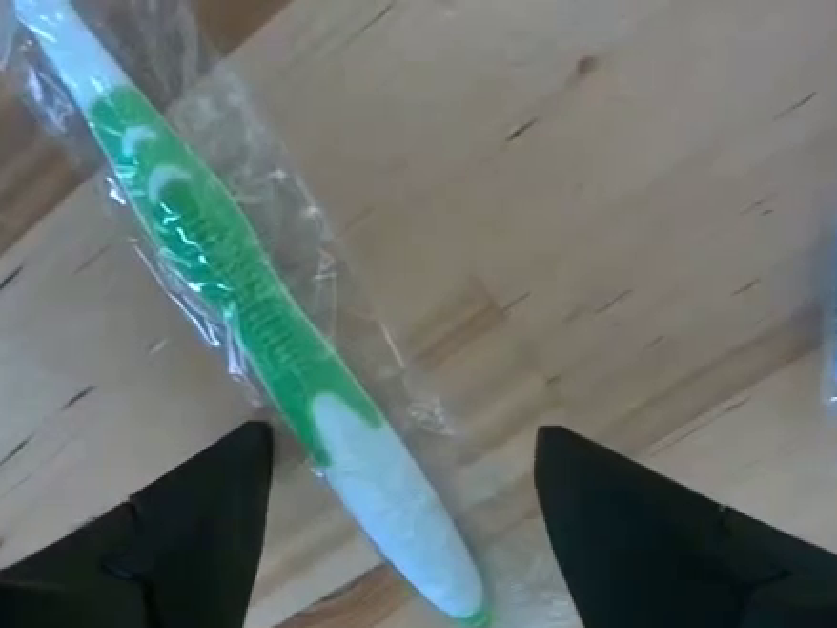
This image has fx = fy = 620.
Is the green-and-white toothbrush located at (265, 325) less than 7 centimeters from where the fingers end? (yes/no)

yes

